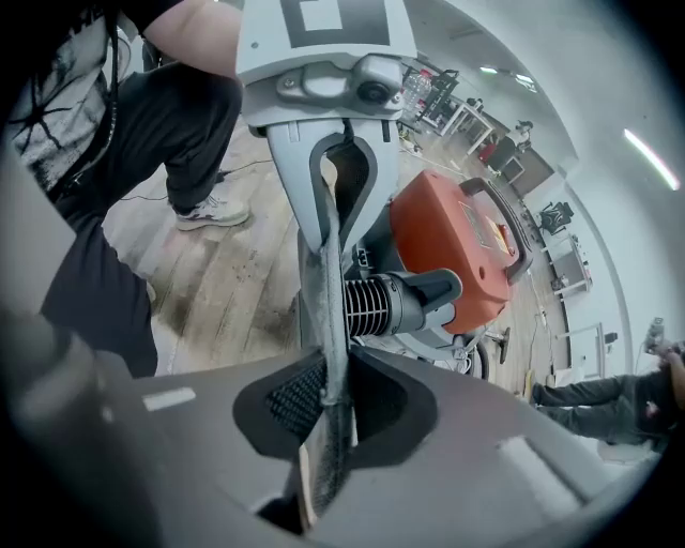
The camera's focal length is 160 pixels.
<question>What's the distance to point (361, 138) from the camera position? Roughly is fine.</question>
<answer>Around 0.10 m</answer>
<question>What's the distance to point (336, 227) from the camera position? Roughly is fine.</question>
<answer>Around 0.13 m</answer>
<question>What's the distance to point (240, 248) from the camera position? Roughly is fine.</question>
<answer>Around 0.45 m</answer>
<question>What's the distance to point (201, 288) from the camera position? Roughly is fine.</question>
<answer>Around 0.37 m</answer>
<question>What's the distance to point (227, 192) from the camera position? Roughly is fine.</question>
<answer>Around 0.50 m</answer>
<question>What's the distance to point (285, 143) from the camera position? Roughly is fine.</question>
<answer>Around 0.09 m</answer>
